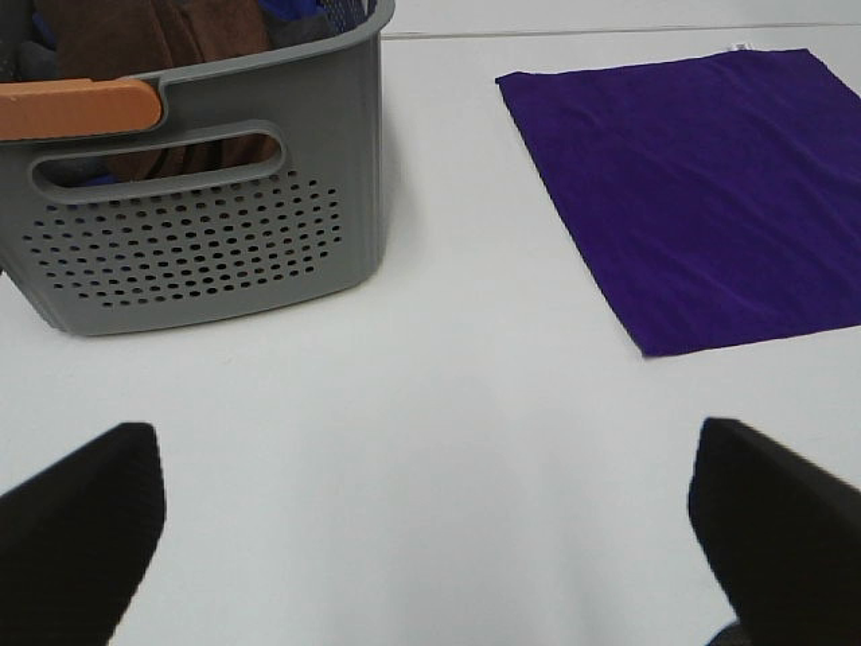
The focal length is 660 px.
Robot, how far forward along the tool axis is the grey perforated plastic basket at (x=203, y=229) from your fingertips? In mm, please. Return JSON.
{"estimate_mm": 264}

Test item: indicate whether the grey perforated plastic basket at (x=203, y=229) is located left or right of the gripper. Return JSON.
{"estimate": "left"}

